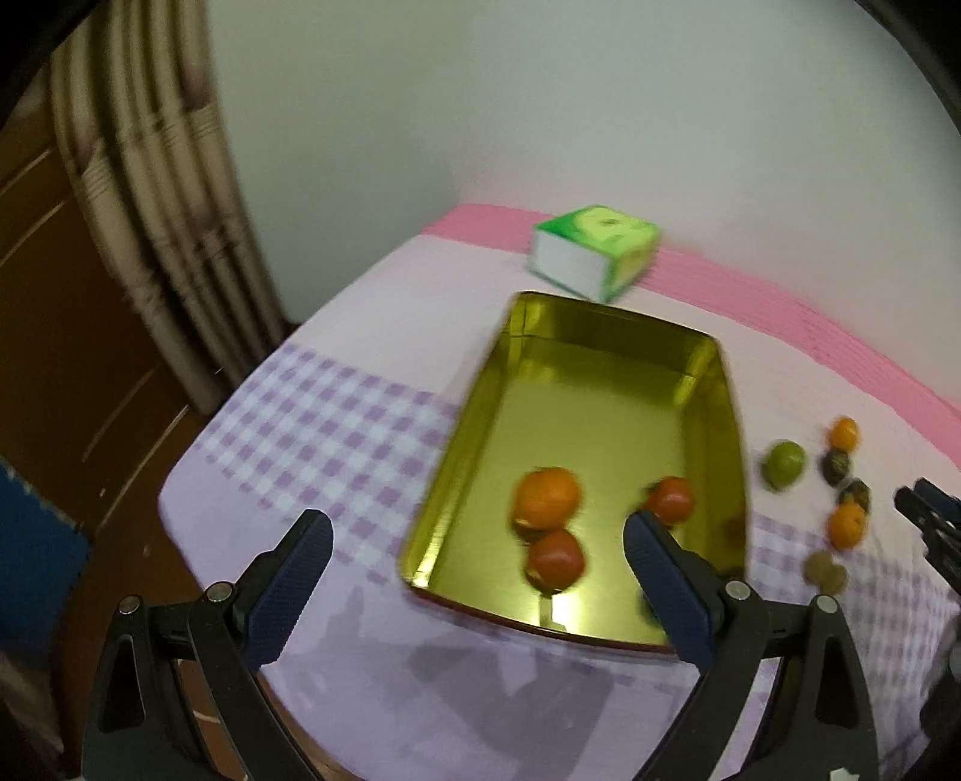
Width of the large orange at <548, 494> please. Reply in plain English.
For the large orange at <548, 494>, the width is 3.6 centimeters.
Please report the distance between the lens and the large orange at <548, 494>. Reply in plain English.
From where the picture was taken, the large orange at <548, 494> is about 19.3 centimeters away.
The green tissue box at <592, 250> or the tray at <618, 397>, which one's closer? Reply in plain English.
Weighing the tray at <618, 397> against the green tissue box at <592, 250> for camera distance, the nearer is the tray.
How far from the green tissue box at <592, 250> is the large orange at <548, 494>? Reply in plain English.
The direct distance between the large orange at <548, 494> and the green tissue box at <592, 250> works out to 25.0 centimeters.
